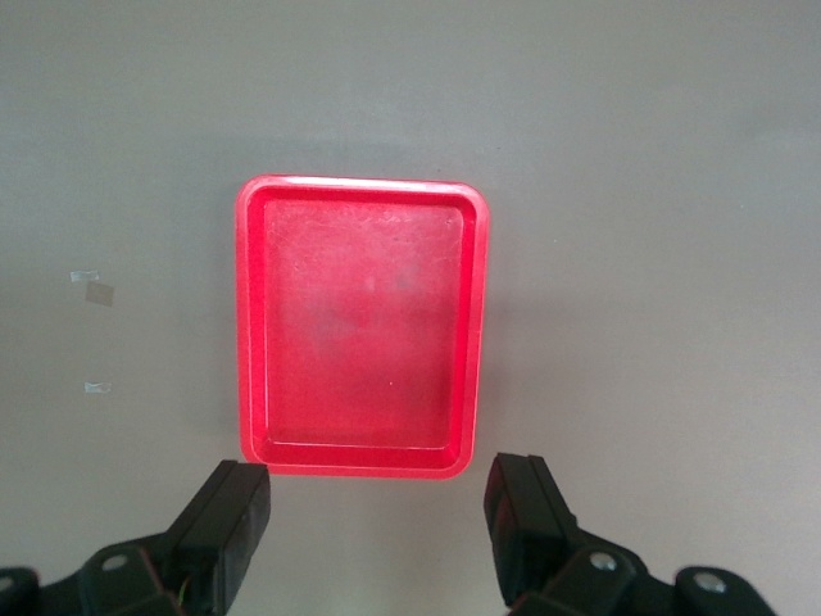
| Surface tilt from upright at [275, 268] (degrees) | 90 |
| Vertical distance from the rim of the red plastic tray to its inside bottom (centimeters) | 2.6 |
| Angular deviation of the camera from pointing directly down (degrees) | 10 |
